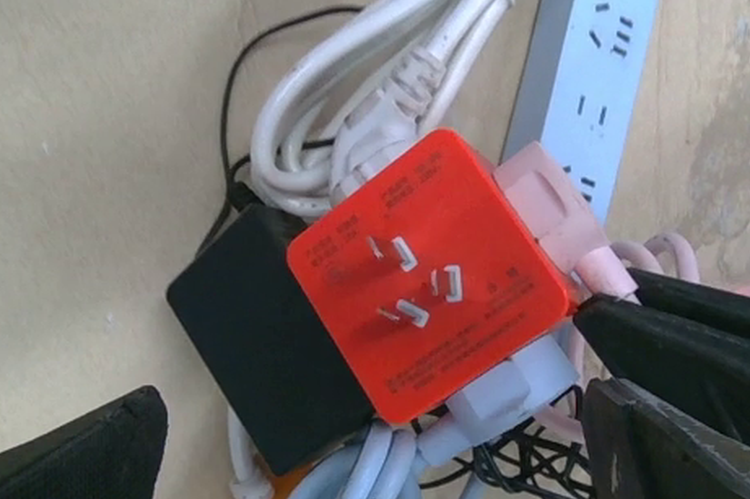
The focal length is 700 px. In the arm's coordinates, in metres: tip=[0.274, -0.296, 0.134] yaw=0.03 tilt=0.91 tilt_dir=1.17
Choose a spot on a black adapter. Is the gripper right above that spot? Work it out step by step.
Black adapter: at (288, 384)
Going straight down, the gripper lands at: (299, 354)
Gap right in the image ~ -0.001 m
Gap up in the image ~ -0.010 m
Image right, in the arm's axes = (cos(yaw), sin(yaw)) = (cos(0.03), sin(0.03)) = (1.000, 0.030)
Image up, in the arm's axes = (-sin(yaw), cos(yaw)) = (-0.030, 1.000)
Move = gap right * image right + gap up * image up = -0.001 * (1.000, 0.030) + (-0.010) * (-0.030, 1.000) = (-0.001, -0.010) m
Goal = tip + move = (0.274, -0.296) + (-0.001, -0.010) = (0.273, -0.306) m
Length of the move = sqrt((-0.001)**2 + (-0.010)**2) = 0.010 m
Lined up (within 0.02 m)? 0.010 < 0.02, so yes
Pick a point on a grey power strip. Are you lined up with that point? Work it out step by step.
Grey power strip: at (601, 0)
Going straight down, the gripper lands at: (299, 354)
Gap right in the image ~ 0.140 m
Gap up in the image ~ 0.132 m
Image right, in the arm's axes = (cos(yaw), sin(yaw)) = (cos(0.03), sin(0.03)) = (1.000, 0.030)
Image up, in the arm's axes = (-sin(yaw), cos(yaw)) = (-0.030, 1.000)
Move = gap right * image right + gap up * image up = 0.140 * (1.000, 0.030) + 0.132 * (-0.030, 1.000) = (0.136, 0.136) m
Goal = tip + move = (0.274, -0.296) + (0.136, 0.136) = (0.410, -0.160) m
Length of the move = sqrt(0.136**2 + 0.136**2) = 0.192 m
Lined up (within 0.02 m)? 0.192 >= 0.02, so no
